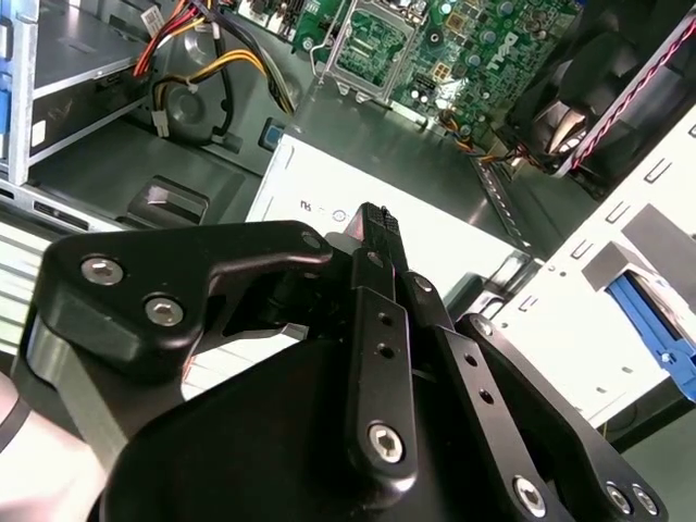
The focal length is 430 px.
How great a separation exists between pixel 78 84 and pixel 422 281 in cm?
21.9

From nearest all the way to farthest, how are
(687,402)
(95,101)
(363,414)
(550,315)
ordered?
(363,414) < (95,101) < (550,315) < (687,402)

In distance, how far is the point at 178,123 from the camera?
13.40 inches

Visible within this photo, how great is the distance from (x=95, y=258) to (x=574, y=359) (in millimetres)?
516

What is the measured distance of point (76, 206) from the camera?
0.21m

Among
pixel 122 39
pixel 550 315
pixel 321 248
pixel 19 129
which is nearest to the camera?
pixel 321 248

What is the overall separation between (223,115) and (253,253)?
27.7 centimetres

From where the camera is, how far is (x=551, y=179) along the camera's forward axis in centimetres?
25.9

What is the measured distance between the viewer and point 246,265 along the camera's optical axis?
0.312ft

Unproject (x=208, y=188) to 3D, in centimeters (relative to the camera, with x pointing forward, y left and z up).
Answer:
(31.3, 10.1, 5.1)

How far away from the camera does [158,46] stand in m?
0.27

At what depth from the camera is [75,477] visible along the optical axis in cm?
37.9

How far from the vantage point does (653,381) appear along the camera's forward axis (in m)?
0.49

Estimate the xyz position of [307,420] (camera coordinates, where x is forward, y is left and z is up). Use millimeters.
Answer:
(71, 7, -27)

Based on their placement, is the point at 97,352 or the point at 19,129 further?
the point at 19,129

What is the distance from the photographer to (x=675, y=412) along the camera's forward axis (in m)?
1.69

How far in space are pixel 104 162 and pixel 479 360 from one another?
27.9 centimetres

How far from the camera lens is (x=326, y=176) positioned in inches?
8.00

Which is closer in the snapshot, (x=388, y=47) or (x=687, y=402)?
(x=388, y=47)

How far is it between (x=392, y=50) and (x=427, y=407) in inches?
10.72

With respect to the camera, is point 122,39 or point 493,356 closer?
point 493,356

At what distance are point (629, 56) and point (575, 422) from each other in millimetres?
179

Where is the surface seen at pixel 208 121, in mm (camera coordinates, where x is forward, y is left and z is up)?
(342, 110, 110)
